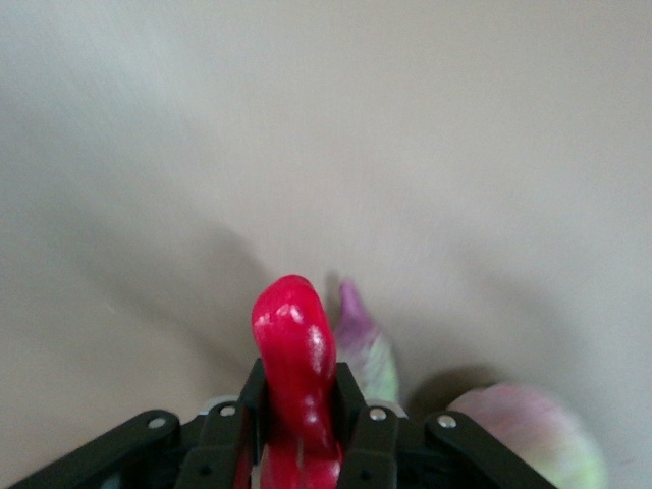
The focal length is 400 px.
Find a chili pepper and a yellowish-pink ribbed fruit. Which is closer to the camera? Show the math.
Chili pepper: at (293, 326), depth ≈ 12.5 cm
Yellowish-pink ribbed fruit: at (530, 439), depth ≈ 18.1 cm
Depths: 12.5 < 18.1
Answer: chili pepper
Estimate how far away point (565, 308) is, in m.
0.24
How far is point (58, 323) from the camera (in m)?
0.20
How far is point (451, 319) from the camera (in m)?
0.23
